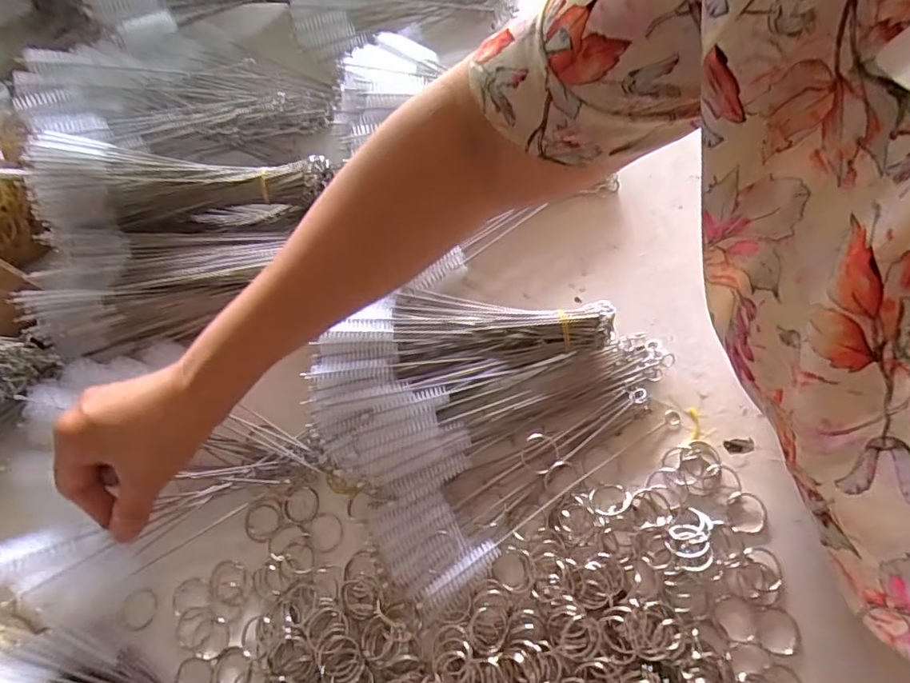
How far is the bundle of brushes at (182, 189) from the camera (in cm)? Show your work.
Edges: (27, 175), (313, 201)
Physical size ≈ 22.1 cm
Apparent size = √((313 − 27)² + (201 − 175)²) = 287 px
Focal length ≈ 540 px
Distance from the camera = focal length × physical size / apparent size = 540 × 22.1 / 287 = 41.6 cm
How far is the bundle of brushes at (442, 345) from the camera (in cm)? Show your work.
Edges: (314, 343), (610, 339)
Physical size ≈ 20.5 cm
Apparent size = √((610 − 314)² + (343 − 339)²) = 296 px
Distance from the camera = focal length × physical size / apparent size = 540 × 20.5 / 296 = 37.4 cm
